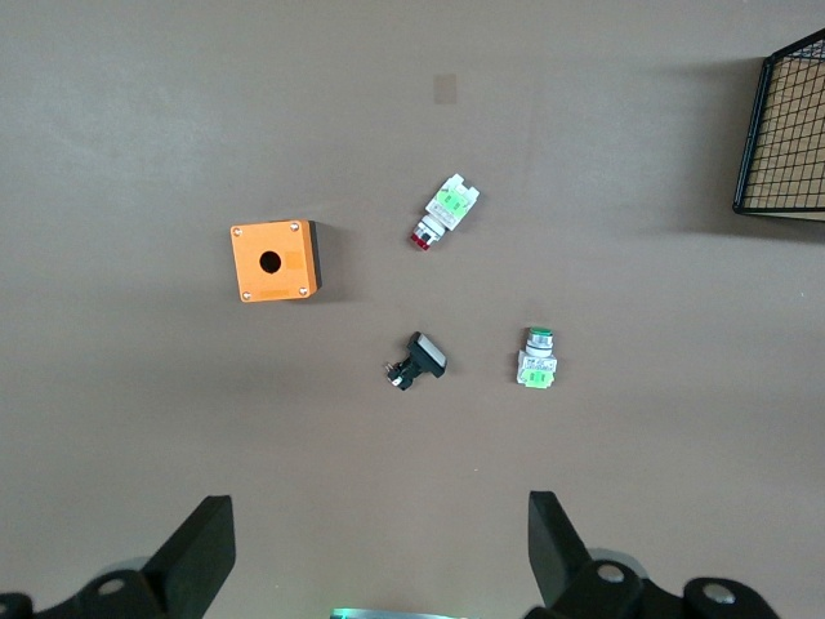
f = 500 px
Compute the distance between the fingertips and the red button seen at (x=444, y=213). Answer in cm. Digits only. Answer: 39.2
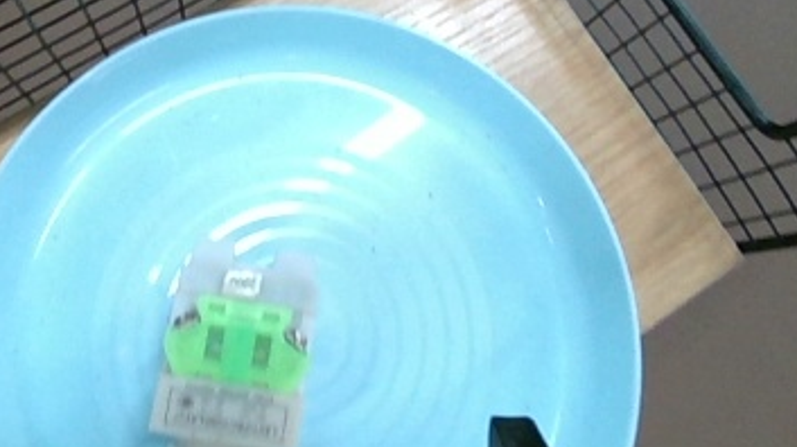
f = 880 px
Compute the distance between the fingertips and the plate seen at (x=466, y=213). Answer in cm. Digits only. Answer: 11.8
